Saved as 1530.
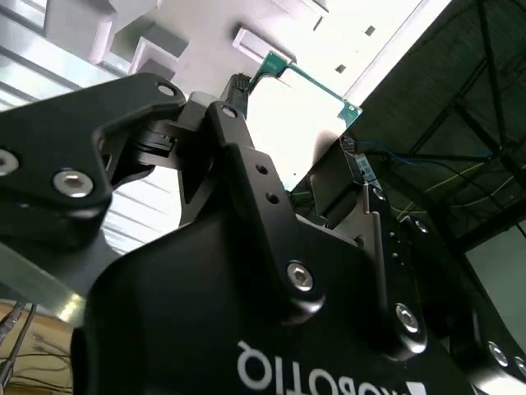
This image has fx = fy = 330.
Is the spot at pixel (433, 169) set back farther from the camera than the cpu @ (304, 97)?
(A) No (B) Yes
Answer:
B
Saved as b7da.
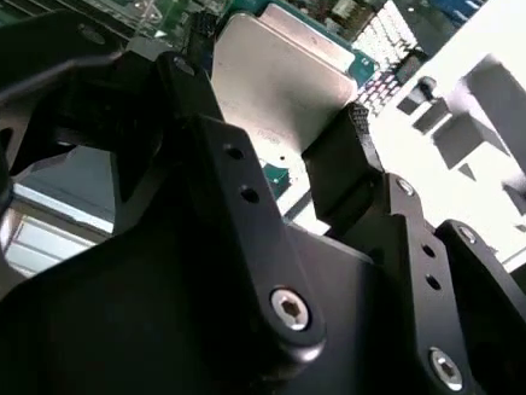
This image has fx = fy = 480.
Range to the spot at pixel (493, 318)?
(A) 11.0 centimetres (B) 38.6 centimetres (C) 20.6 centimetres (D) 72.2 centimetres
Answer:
A
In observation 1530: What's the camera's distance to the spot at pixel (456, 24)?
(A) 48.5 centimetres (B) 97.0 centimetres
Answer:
B
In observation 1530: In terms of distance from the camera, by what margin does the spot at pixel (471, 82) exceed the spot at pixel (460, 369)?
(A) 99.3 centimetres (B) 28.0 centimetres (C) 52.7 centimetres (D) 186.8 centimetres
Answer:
A
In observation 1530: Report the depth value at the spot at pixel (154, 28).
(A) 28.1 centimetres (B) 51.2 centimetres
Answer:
A
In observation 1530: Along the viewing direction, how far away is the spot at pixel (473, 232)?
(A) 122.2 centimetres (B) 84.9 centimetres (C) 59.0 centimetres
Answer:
A
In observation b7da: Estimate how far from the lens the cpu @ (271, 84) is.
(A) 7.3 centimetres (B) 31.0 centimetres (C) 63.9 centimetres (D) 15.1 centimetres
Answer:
D
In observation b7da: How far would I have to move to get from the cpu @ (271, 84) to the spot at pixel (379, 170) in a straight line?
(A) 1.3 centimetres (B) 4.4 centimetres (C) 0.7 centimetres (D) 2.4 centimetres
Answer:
B
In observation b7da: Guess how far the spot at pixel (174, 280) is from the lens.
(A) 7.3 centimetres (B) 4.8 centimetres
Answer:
A
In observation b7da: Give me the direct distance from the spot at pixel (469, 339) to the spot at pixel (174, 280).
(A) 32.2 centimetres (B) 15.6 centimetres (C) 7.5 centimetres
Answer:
C
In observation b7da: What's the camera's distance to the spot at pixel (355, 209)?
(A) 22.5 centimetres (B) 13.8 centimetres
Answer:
B
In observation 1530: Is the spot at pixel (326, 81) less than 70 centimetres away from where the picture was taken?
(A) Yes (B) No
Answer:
A
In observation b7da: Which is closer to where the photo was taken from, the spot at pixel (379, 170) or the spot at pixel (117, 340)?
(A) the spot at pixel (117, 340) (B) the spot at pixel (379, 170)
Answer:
A
